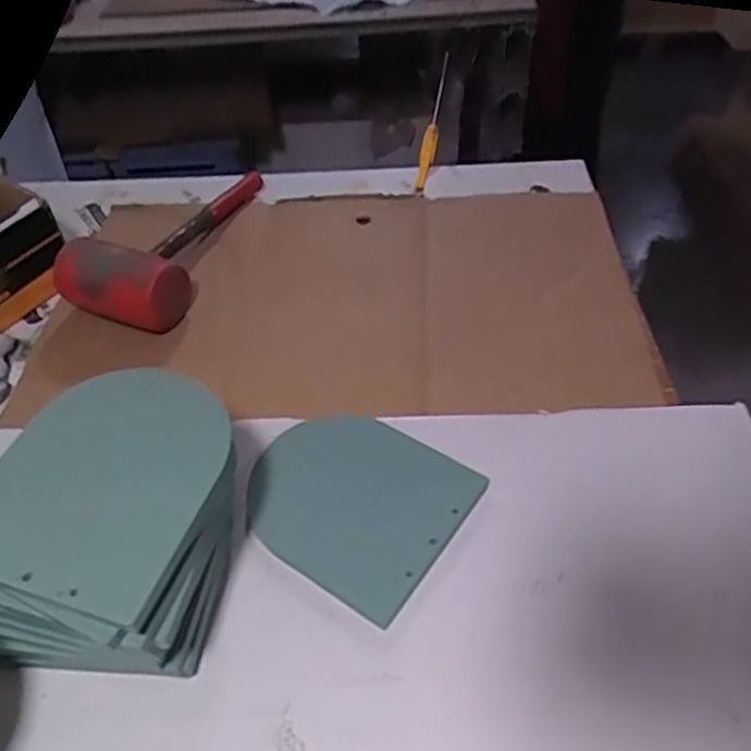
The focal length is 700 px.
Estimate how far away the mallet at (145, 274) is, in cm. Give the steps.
Edges: (53, 267), (261, 189)
Physical size ≈ 26.9 cm
Size in pixels = √((261 − 53)² + (267 − 189)²) = 222 px
Depth = focal length × physical size / size in pixels = 700 × 26.9 / 222 = 84.8 cm
